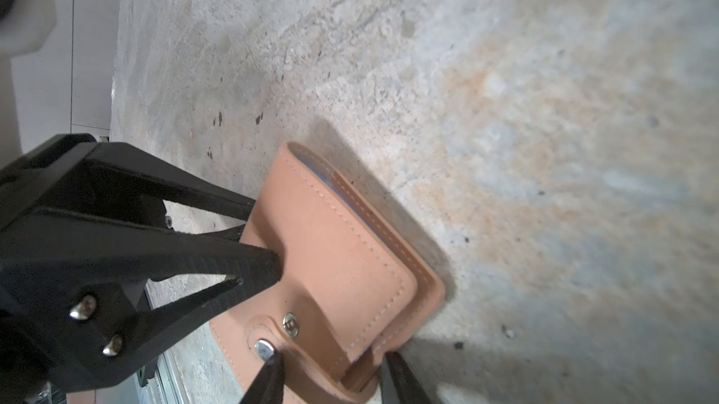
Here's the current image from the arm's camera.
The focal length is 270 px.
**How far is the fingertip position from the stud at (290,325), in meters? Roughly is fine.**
0.02 meters, roughly.

